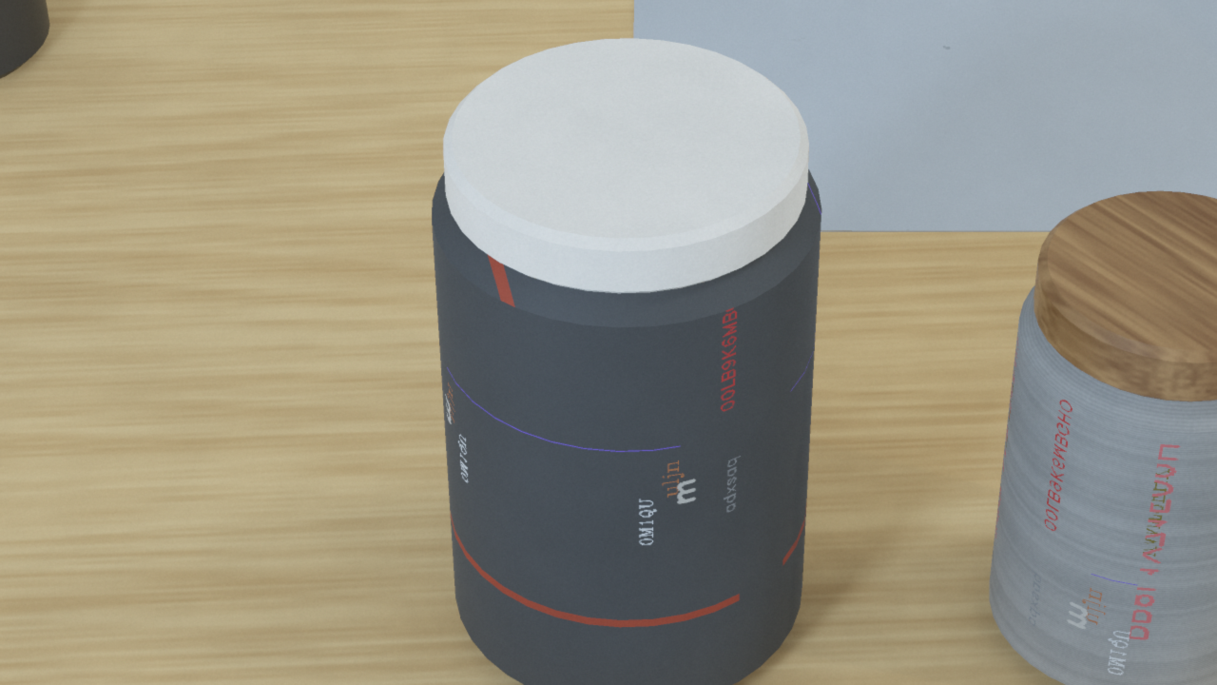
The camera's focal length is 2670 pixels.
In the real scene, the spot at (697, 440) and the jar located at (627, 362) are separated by 3.0 centimeters, point to point.
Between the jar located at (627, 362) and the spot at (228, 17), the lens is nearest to the jar located at (627, 362).
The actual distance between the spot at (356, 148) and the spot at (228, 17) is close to 9.3 centimeters.
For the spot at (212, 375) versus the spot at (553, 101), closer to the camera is the spot at (553, 101).
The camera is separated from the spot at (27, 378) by 76.5 centimeters.
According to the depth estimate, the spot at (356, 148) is 85.2 centimeters from the camera.
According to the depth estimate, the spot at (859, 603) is 69.2 centimeters from the camera.
